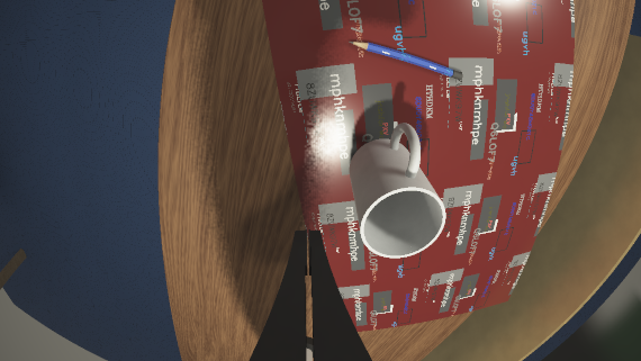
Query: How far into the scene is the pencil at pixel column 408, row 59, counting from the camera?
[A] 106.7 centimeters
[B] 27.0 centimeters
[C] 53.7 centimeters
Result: B
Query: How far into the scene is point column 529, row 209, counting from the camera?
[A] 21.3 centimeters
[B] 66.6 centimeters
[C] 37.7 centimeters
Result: C
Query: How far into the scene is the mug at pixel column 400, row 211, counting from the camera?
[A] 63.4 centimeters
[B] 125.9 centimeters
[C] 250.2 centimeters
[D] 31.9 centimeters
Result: D
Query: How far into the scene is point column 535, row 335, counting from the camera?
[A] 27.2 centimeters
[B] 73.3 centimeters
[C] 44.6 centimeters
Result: C
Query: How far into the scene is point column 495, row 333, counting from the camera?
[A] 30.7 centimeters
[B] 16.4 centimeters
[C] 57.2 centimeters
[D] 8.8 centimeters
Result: C
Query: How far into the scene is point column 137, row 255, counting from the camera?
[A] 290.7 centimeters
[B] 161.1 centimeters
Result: B
